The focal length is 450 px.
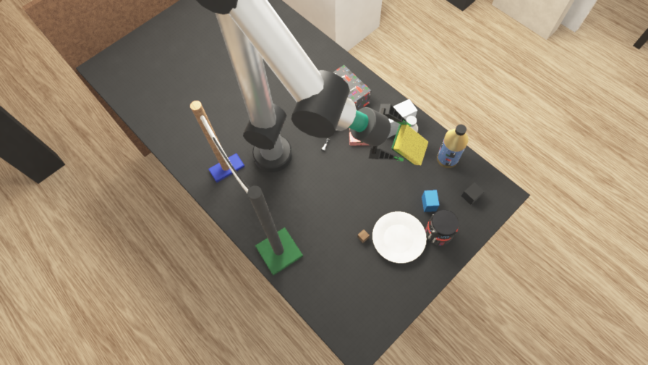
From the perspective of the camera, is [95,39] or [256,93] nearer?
[256,93]

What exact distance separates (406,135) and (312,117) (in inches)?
12.76

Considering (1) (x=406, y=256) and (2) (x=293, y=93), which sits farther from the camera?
(1) (x=406, y=256)

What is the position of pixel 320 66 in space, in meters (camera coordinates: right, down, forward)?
(-0.014, -0.414, 1.622)

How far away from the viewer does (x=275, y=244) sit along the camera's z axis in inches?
48.19

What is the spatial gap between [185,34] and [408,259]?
1159 millimetres

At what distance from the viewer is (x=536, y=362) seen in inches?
71.33

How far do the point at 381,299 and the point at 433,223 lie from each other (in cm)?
25.7

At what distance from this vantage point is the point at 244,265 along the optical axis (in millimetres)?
2013

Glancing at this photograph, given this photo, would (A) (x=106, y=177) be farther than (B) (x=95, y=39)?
Yes

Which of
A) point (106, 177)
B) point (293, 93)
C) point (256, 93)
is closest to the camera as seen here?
point (293, 93)

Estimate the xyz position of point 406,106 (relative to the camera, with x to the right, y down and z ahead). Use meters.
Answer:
(0.258, -0.237, 1.427)

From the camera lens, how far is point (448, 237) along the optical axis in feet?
4.143

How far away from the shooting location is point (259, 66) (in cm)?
104.4

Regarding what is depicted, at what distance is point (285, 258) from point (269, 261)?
1.84 inches

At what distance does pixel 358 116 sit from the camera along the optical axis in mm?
997

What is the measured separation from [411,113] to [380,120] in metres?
0.425

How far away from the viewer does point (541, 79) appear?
238.6cm

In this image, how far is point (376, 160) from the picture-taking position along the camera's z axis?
4.779ft

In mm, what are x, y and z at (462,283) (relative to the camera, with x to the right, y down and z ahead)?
(595, 433, 1951)

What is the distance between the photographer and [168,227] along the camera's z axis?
6.888 feet

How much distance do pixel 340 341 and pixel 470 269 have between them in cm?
95.5

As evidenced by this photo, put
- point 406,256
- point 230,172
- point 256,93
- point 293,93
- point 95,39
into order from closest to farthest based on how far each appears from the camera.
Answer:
point 293,93, point 256,93, point 406,256, point 230,172, point 95,39
